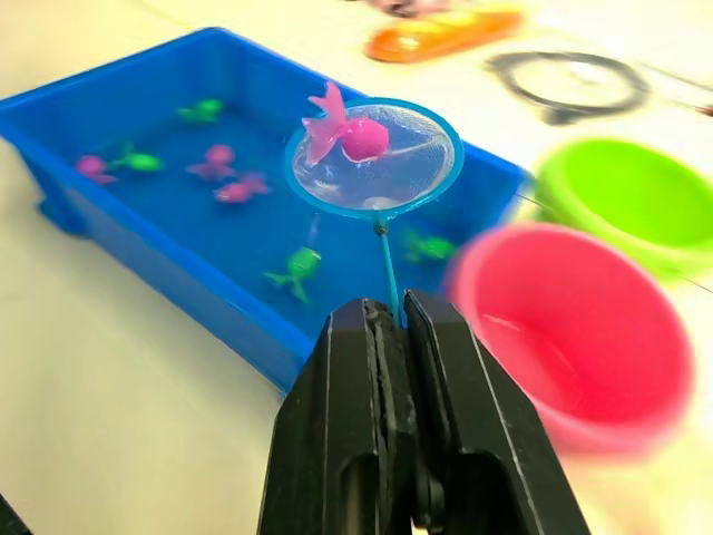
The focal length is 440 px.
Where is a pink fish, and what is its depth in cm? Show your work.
Pixel: (347, 130)
Endpoints: (304, 124), (373, 120)
Span in the image = √((373 - 304)² + (124 - 120)²) = 69 px
Actual span ≈ 3.1 cm
Distance = focal length × actual span / span in the image = 440 × 3.1 / 69 = 19.8 cm
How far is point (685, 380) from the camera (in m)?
0.183
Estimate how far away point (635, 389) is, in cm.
20.9
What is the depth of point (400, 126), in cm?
18.5
